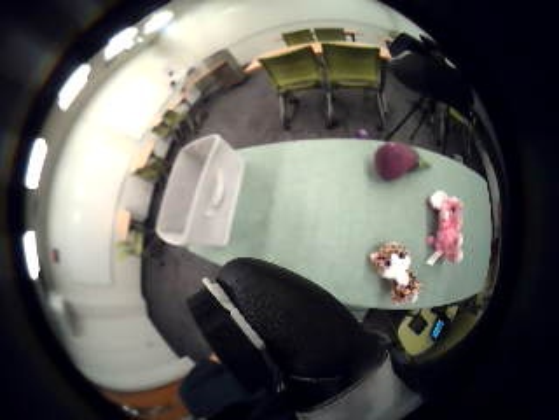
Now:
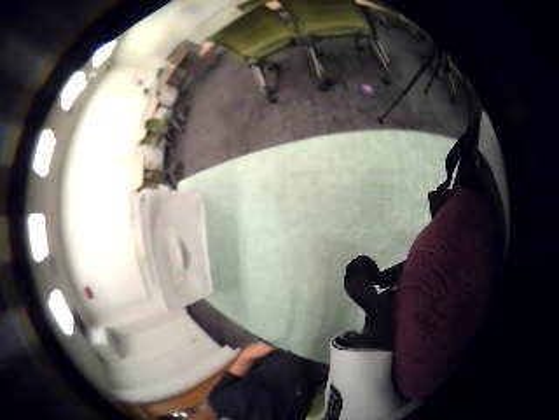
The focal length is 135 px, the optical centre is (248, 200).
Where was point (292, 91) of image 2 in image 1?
[304, 124]
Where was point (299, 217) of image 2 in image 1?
[320, 170]
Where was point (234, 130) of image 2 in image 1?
[247, 143]
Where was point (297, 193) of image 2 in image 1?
[319, 158]
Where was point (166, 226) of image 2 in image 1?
[222, 162]
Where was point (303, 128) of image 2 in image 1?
hidden
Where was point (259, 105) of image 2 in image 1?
[274, 129]
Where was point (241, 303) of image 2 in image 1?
[263, 245]
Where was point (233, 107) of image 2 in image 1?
[250, 124]
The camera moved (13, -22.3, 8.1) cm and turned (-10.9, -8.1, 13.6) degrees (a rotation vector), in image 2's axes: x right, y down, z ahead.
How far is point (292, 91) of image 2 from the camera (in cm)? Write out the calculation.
Same point in image 1: (304, 124)
Lens distortion: too large to triangulate
Depth ≈ 83.5 cm
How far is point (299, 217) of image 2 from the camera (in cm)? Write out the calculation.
Same point in image 1: (320, 170)
Lens distortion: too large to triangulate
Depth ≈ 20.9 cm
